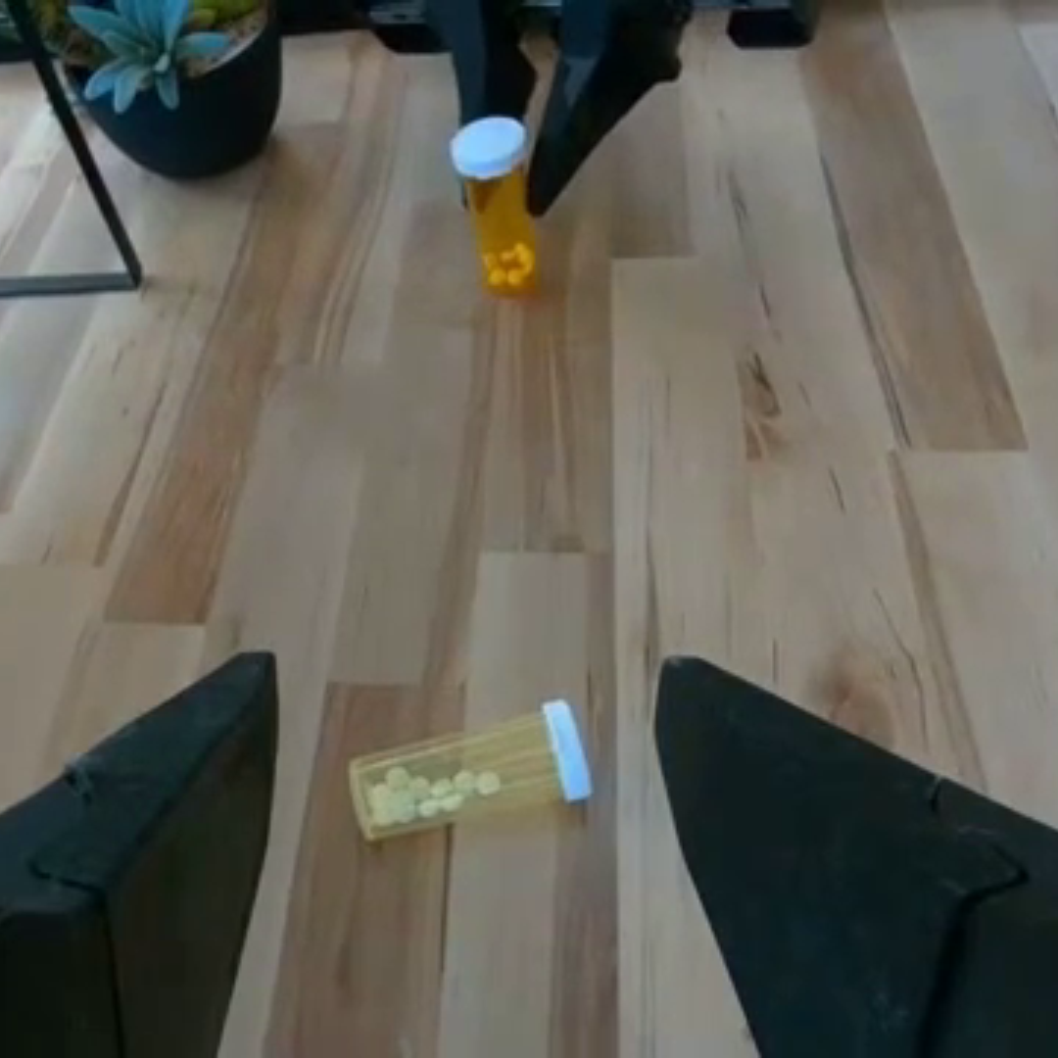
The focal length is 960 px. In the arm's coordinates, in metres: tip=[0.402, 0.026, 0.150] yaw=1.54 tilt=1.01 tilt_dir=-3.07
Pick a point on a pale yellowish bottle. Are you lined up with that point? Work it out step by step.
Pale yellowish bottle: at (430, 783)
Spot straight below the gripper: (550, 1006)
Gap right in the picture ≈ -0.029 m
Gap up in the picture ≈ 0.058 m
Picture right, in the arm's axes = (cos(yaw), sin(yaw)) = (cos(1.54), sin(1.54)) = (0.031, 1.000)
Picture up, in the arm's axes = (-sin(yaw), cos(yaw)) = (-1.000, 0.031)
Move = gap right × picture right + gap up × picture up = -0.029 × (0.031, 1.000) + 0.058 × (-1.000, 0.031) = (-0.059, -0.027) m
New position = tip + move = (0.402, 0.026) + (-0.059, -0.027) = (0.343, -0.001) m
Length of the move = √((-0.059)² + (-0.027)²) = 0.065 m
Lined up (within 0.02 m)? 0.065 ≥ 0.02, so no
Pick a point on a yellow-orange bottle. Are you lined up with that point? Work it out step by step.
Yellow-orange bottle: at (489, 145)
Spot straight below the gripper: (550, 1006)
Gap right in the picture ≈ 0.007 m (as if seen from straight overhead; perspective puts the point's pixel left of the landing spot)
Gap up in the picture ≈ 0.249 m
Picture right, in the arm's axes = (cos(yaw), sin(yaw)) = (cos(1.54), sin(1.54)) = (0.031, 1.000)
Picture up, in the arm's axes = (-sin(yaw), cos(yaw)) = (-1.000, 0.031)
Move = gap right × picture right + gap up × picture up = 0.007 × (0.031, 1.000) + 0.249 × (-1.000, 0.031) = (-0.249, 0.015) m
New position = tip + move = (0.402, 0.026) + (-0.249, 0.015) = (0.153, 0.041) m
Length of the move = √((-0.249)² + 0.015²) = 0.249 m
Lined up (within 0.02 m)? 0.249 ≥ 0.02, so no
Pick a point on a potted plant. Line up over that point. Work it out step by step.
Potted plant: at (174, 60)
Spot straight below the gripper: (550, 1006)
Gap right in the picture ≈ -0.119 m
Gap up in the picture ≈ 0.350 m
Picture right, in the arm's axes = (cos(yaw), sin(yaw)) = (cos(1.54), sin(1.54)) = (0.031, 1.000)
Picture up, in the arm's axes = (-sin(yaw), cos(yaw)) = (-1.000, 0.031)
Move = gap right × picture right + gap up × picture up = -0.119 × (0.031, 1.000) + 0.350 × (-1.000, 0.031) = (-0.354, -0.108) m
New position = tip + move = (0.402, 0.026) + (-0.354, -0.108) = (0.048, -0.082) m
Length of the move = √((-0.354)² + (-0.108)²) = 0.370 m
Lined up already (within 0.02 m)? 0.370 ≥ 0.02, so no
